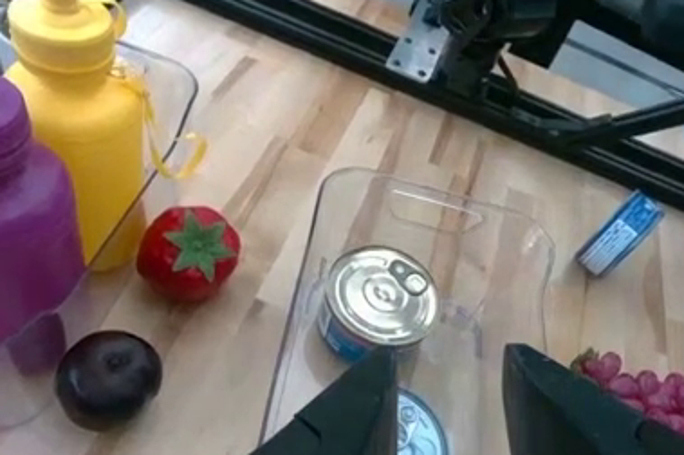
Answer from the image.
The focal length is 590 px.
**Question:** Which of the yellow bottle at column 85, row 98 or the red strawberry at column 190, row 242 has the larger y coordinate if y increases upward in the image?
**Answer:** the yellow bottle

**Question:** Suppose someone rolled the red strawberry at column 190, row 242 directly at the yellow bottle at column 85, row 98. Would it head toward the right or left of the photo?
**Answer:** left

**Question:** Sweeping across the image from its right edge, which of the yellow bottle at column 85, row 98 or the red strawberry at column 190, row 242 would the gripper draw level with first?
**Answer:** the red strawberry

